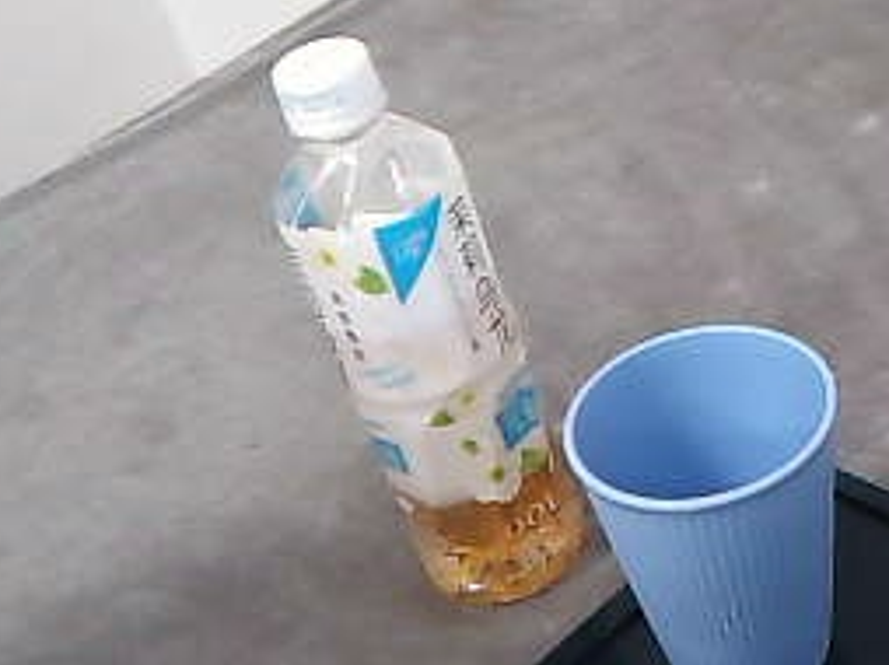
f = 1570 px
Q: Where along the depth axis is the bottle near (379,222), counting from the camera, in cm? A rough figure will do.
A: That's 47 centimetres.
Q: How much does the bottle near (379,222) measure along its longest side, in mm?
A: Estimated 206 millimetres.
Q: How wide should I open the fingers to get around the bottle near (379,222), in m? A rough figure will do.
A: Maybe 0.06 metres.
